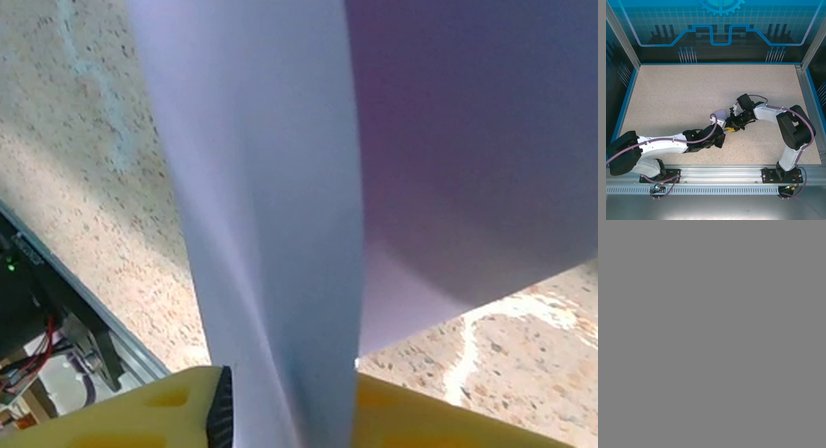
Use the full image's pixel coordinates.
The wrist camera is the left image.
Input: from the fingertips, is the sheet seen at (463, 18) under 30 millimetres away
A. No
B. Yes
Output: A
